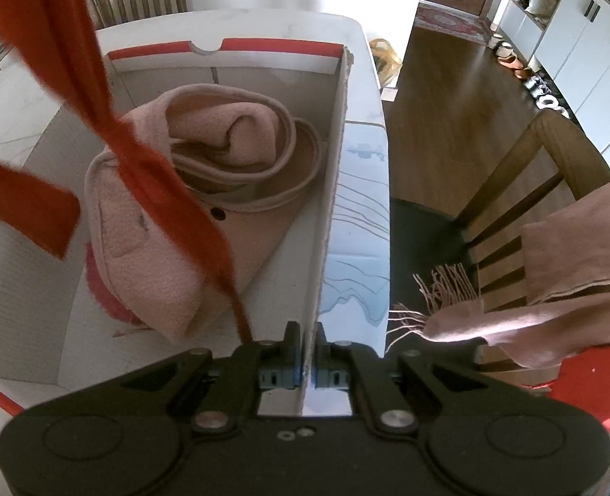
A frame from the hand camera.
Looking at the spot at pixel <274, 17> and the spot at pixel <471, 143>, the one further back is the spot at pixel <471, 143>.
As the crow flies, the spot at pixel <274, 17> to the spot at pixel <471, 143> is 1.217 m.
In this image, the depth of the spot at pixel <391, 84> is roughly 1.257 m.
The camera is separated from the spot at pixel <272, 93> by 0.238 m.
Between the spot at pixel <513, 44> and the spot at pixel <102, 243>, the object deeper in the scene is the spot at pixel <513, 44>.
From the viewpoint of this photo, the spot at pixel <139, 445> is 0.043 m away.
